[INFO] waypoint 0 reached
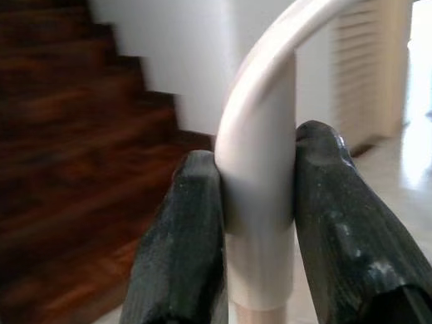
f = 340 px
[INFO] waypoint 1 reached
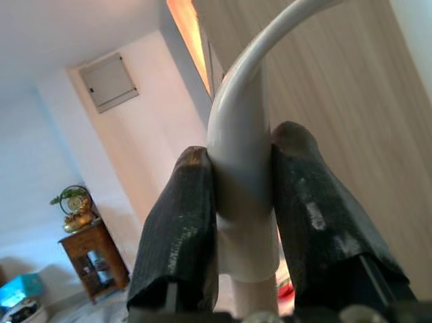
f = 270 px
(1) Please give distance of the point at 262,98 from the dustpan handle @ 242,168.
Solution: 0.021 meters
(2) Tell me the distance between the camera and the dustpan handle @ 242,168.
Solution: 0.081 meters
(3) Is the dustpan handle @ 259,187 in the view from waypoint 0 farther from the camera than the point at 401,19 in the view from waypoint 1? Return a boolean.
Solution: False
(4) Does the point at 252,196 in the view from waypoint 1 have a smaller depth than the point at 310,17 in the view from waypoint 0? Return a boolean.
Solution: False
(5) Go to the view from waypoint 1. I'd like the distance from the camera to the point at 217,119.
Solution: 0.079 meters
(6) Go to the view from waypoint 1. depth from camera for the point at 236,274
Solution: 0.098 meters
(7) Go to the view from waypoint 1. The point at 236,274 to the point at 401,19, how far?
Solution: 0.843 meters
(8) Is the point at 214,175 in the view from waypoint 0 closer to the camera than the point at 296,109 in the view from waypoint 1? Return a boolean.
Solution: True
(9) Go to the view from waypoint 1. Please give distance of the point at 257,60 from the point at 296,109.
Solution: 0.687 meters
